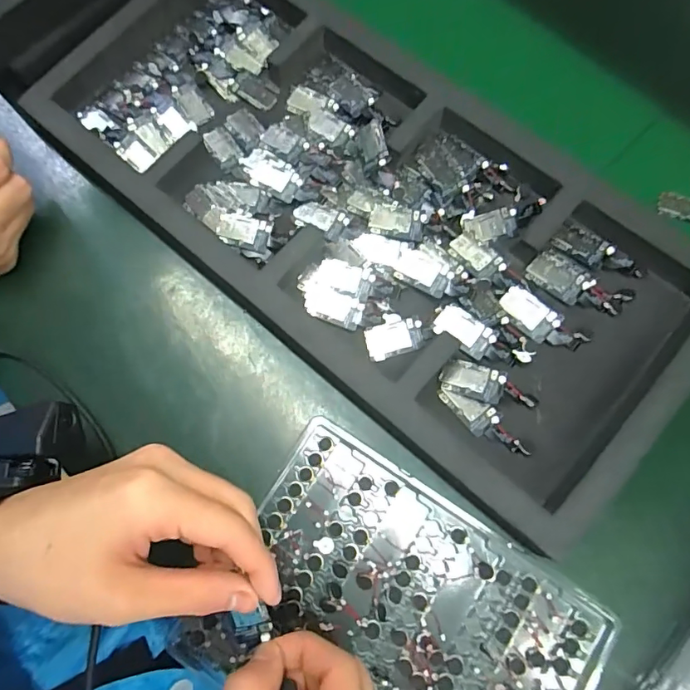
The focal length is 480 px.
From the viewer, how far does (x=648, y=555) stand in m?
0.316

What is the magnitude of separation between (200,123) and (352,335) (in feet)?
0.691

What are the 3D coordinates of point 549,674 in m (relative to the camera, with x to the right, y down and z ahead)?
(0.117, 0.192, 0.291)

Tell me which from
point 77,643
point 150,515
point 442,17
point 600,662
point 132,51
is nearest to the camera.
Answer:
point 150,515

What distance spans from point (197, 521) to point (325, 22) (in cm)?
36.5

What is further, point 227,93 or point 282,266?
point 227,93

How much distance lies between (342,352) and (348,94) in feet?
0.679

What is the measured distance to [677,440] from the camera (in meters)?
0.336

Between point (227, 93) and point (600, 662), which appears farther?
point (227, 93)

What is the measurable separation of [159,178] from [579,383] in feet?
1.061

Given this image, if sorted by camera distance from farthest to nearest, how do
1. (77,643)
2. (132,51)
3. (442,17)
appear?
(442,17), (132,51), (77,643)

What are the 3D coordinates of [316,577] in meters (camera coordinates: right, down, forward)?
(-0.019, 0.144, 0.296)

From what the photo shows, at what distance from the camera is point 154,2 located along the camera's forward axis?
377 millimetres

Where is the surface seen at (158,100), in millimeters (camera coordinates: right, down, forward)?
(-149, -192, 366)

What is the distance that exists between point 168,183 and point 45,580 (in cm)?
26.6

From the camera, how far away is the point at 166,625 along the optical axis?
1.214ft

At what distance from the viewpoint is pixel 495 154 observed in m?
0.362

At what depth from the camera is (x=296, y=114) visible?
37.4 centimetres

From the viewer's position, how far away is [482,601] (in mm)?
301

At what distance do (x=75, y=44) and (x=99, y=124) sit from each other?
62 millimetres

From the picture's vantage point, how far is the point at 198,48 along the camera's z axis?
14.85 inches

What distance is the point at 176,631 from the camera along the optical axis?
37.2cm

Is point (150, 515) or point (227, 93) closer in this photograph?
point (150, 515)
